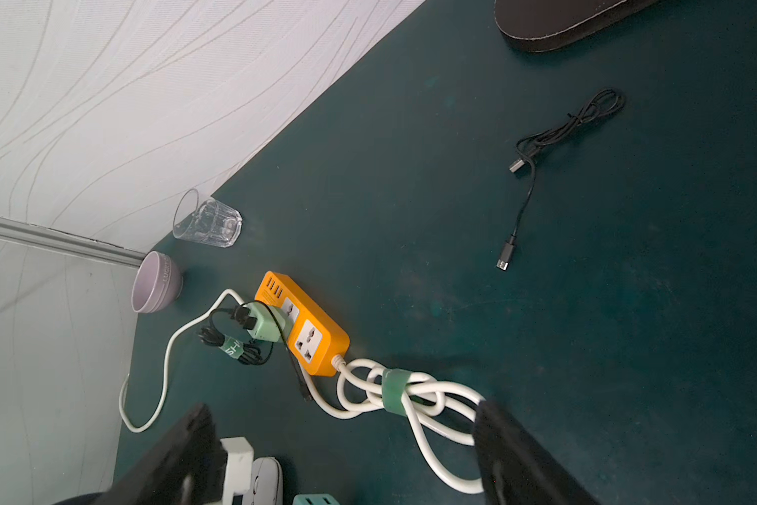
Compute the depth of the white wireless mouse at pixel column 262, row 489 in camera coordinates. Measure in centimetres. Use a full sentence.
As far as I can tell, the white wireless mouse at pixel column 262, row 489 is 37.7 cm from the camera.

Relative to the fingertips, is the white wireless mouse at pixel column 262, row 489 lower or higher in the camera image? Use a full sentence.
The white wireless mouse at pixel column 262, row 489 is lower in the camera image.

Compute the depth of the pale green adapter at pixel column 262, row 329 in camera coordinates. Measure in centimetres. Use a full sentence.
As far as I can tell, the pale green adapter at pixel column 262, row 329 is 37.2 cm from the camera.

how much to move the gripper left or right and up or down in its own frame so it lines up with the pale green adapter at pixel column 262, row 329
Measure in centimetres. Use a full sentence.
To center the pale green adapter at pixel column 262, row 329 on the tool axis, the gripper moves 8.6 cm to the left and 17.0 cm down.

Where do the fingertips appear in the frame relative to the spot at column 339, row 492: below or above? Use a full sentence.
The fingertips appear above the spot at column 339, row 492 in the frame.

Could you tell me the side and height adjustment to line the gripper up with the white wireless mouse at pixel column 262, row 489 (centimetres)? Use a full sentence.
To center the white wireless mouse at pixel column 262, row 489 on the tool axis, the gripper moves 8.7 cm to the left and 32.3 cm down.

